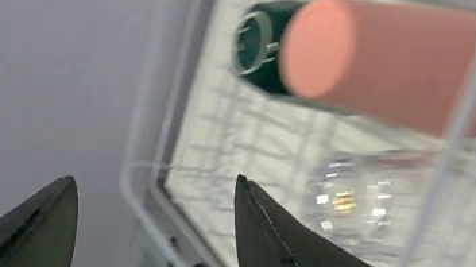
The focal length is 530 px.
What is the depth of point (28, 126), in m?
0.74
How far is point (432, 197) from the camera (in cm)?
26.5
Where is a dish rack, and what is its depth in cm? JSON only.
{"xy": [460, 229], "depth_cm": 37.2}
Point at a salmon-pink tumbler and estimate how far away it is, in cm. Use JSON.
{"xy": [384, 61], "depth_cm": 28.5}
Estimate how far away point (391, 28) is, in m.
0.29
